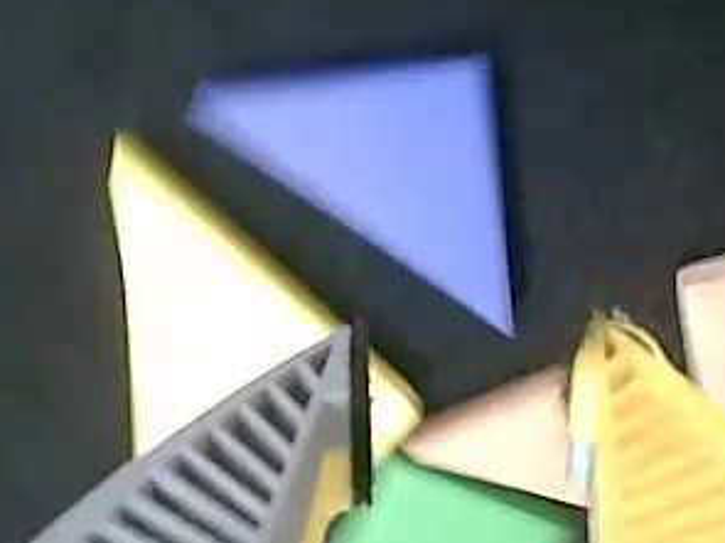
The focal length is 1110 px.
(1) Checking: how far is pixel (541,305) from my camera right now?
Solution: 19.1 centimeters
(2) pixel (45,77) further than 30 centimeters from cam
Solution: No
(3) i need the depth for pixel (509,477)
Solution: 19.3 centimeters
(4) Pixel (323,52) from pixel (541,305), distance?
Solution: 5.7 centimeters
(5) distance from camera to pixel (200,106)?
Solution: 18.4 centimeters
